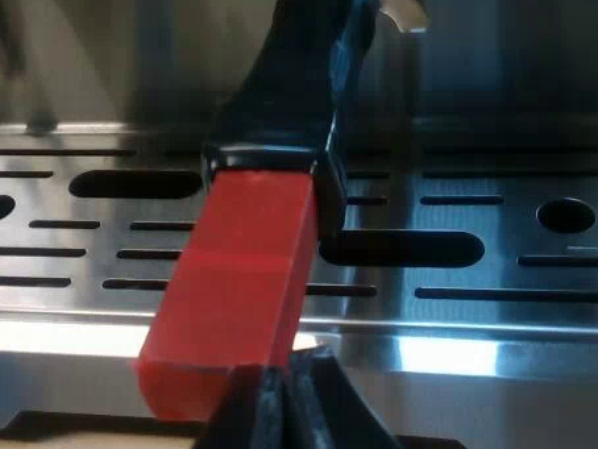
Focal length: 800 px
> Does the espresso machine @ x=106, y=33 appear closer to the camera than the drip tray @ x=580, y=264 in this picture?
nope
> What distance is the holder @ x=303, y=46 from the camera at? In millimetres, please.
186 millimetres from the camera.
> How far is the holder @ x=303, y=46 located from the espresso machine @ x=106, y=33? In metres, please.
Just about 0.170 metres.
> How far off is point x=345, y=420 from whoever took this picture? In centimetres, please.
About 9.0 centimetres from the camera.
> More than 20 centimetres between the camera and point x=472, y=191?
yep
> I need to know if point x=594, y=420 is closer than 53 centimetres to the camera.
yep
